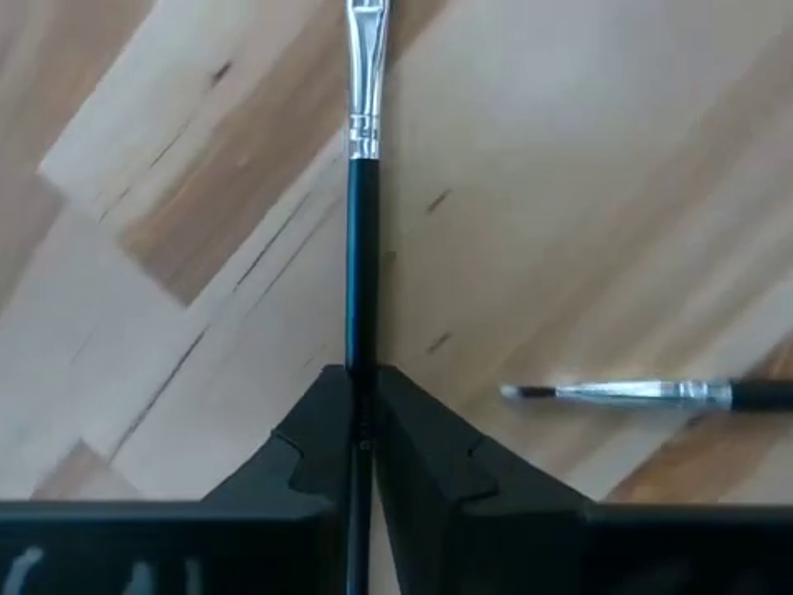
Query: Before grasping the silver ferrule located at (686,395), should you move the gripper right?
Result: yes
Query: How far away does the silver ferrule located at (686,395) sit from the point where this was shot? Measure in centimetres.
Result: 9.2 cm
